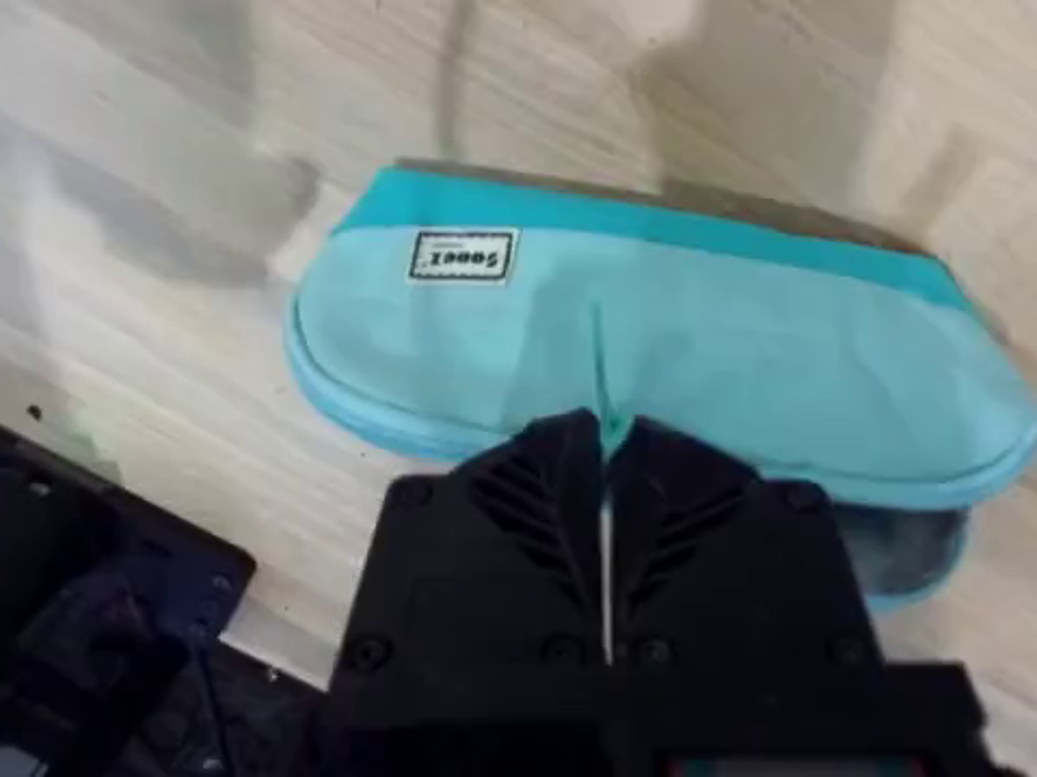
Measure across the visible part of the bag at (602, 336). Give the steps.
Actual span: about 22.4 cm
Endpoints: (319, 249), (1025, 466)
Span in the image = sqrt((1025 - 319)^2 + (466 - 249)^2) = 739 px
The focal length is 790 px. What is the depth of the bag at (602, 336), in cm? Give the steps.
Depth = focal length * actual span / span in the image = 790 * 22.4 / 739 = 23.9 cm
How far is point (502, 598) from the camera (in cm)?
14.0
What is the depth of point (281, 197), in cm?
29.5
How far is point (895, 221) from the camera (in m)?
0.272
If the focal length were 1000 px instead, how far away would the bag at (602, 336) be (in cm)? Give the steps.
Depth = focal length * actual span / span in the image = 1000 * 22.4 / 739 = 30.3 cm
